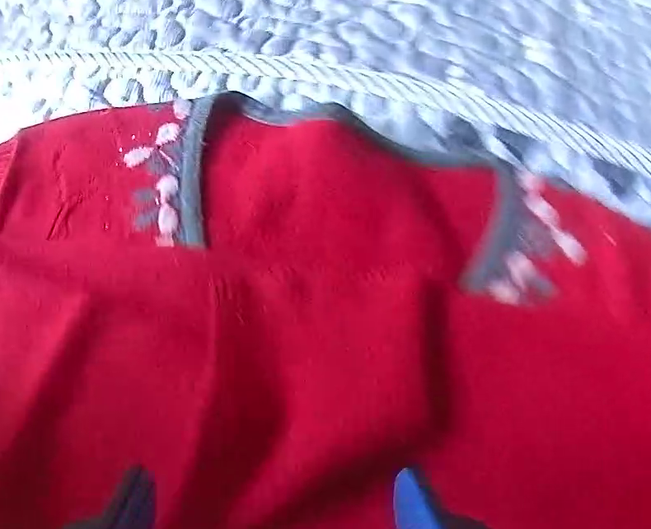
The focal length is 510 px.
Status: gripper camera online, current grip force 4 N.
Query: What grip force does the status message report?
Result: The status message reports a grip force of 4 N.
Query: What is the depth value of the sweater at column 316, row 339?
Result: I'd say 188 millimeters.
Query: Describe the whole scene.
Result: A red garment with grey trim and pale pink flower-like decorations by its neck opening lies on a light, textured cover with a raised cord-like band. The tips of two gripper fingers show at the bottom edge, and the picture is a little blurry.
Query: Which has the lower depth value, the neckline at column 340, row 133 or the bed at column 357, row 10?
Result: The neckline.
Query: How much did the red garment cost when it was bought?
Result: The photo doesn't show what the garment cost, so I can't tell.
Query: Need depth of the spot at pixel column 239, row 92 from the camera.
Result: Somewhere near 250 millimeters.
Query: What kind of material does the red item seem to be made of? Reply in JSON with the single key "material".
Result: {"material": "knit fabric"}
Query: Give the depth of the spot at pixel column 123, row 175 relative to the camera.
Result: 231 millimeters or so.
